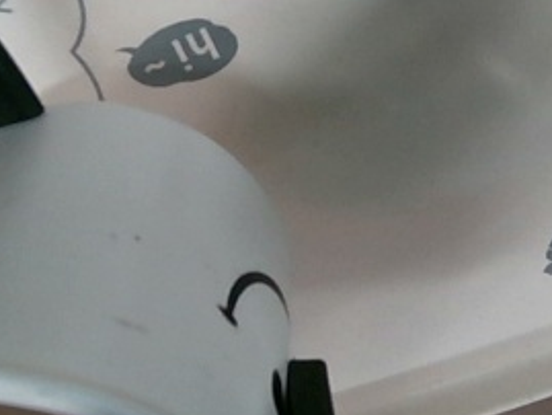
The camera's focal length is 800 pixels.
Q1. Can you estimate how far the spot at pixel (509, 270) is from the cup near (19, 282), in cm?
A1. Around 17.1 cm, point to point.

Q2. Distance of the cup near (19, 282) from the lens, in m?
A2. 0.118 m or so.

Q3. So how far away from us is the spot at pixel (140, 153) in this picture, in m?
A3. It's about 0.153 m away.

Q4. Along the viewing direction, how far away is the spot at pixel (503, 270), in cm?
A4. Roughly 24.8 cm.

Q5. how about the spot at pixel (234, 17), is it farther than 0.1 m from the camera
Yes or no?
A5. Yes.

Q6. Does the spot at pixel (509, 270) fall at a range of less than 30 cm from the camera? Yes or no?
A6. Yes.

